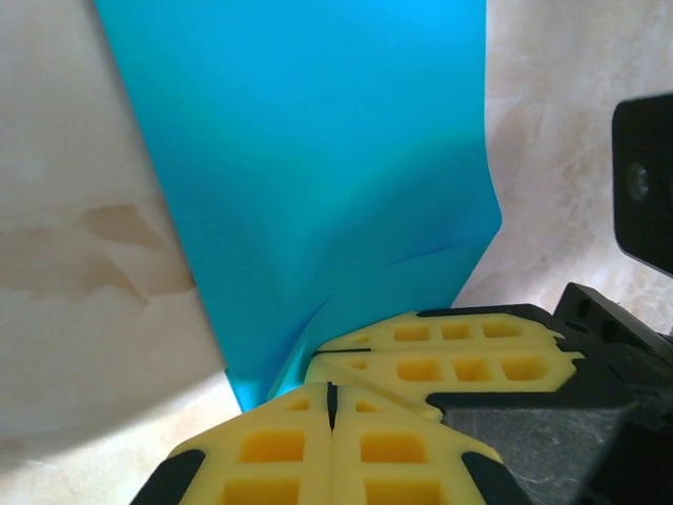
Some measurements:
How far back from the point at (355, 22) is the point at (500, 198) along the optical axis? Answer in a sentence. Relative to the camera, the point at (500, 198) is deeper than the point at (355, 22) by 2.2 inches.
depth check: the point at (233, 371) beyond the point at (97, 343)? Yes or no? yes
please estimate depth for the sheet at (315, 158)
Answer in a sentence. The sheet at (315, 158) has a depth from the camera of 3.8 inches.
Checking: how far is the point at (38, 141) from my camera right now? Answer in a sentence. In camera coordinates, the point at (38, 141) has a depth of 2.5 inches.
